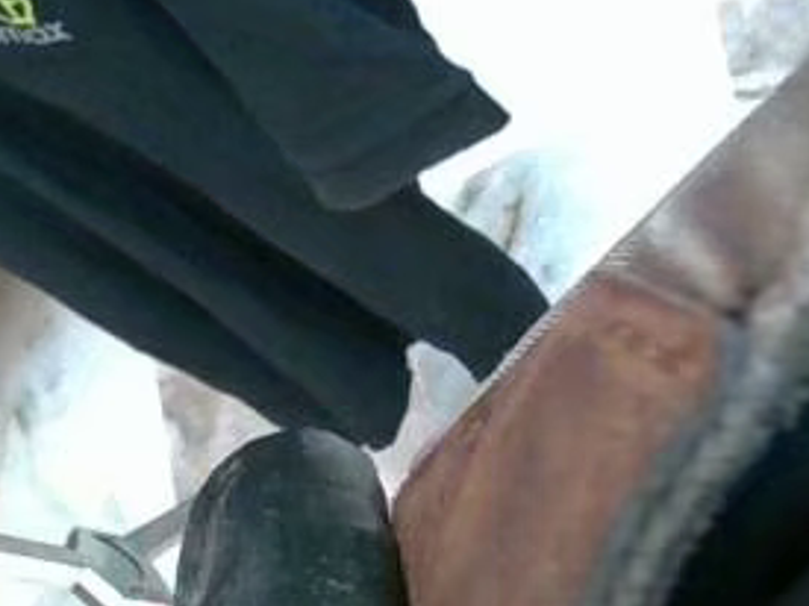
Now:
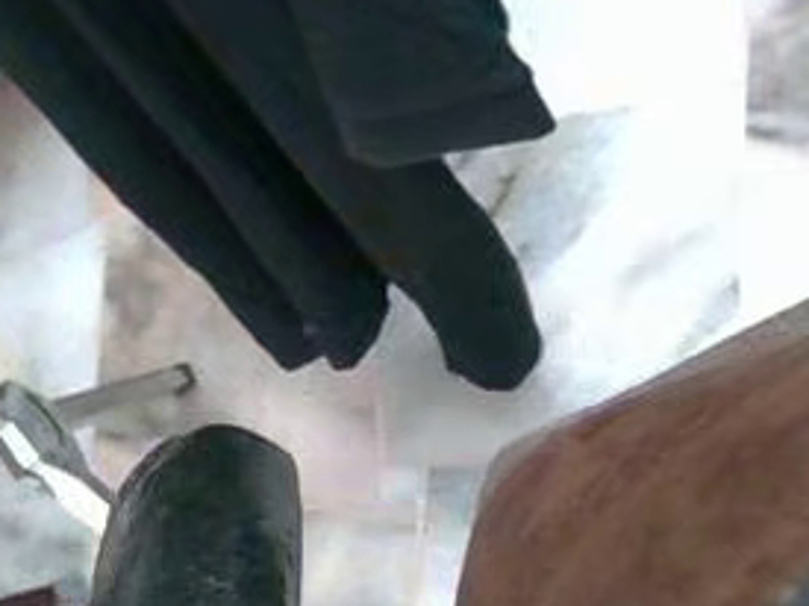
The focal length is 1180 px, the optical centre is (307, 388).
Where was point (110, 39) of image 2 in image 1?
[79, 191]
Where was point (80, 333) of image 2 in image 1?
[151, 457]
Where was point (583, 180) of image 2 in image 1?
[588, 189]
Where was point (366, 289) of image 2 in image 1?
[388, 368]
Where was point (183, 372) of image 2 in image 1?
hidden
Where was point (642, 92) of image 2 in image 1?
[624, 88]
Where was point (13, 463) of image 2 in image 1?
out of view
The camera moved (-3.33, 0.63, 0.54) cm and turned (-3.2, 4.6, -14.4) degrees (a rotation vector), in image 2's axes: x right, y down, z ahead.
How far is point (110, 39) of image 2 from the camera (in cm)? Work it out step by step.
Same point in image 1: (79, 191)
Lens distortion: small
Without the rotation = (79, 191) rotated by (3.2, -4.6, 14.4) degrees = (43, 55)
Disparity in x = 43 − 110 = -67 px
Pixels from centre = 43 − 307 = -264 px
Depth = (focal length × move right − pixels from centre × move ahead) ÷ disparity = (1180 × (-3.33) − (-264) × 0.54) ÷ (-67) = (-3929.4 − (-142.56)) ÷ (-67) = -3786.84 ÷ (-67) = 56.5 cm
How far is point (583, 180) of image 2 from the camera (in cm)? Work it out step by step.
Same point in image 1: (588, 189)
Lens distortion: small
Without the rotation = (588, 189) rotated by (3.2, -4.6, 14.4) degrees = (541, 189)
Disparity in x = 541 − 583 = -42 px
Pixels from centre = 541 − 307 = 234 px
Depth = (focal length × move right − pixels from centre × move ahead) ÷ disparity = (1180 × (-3.33) − 234 × 0.54) ÷ (-42) = (-3929.4 − 126.36) ÷ (-42) = -4055.76 ÷ (-42) = 96.6 cm
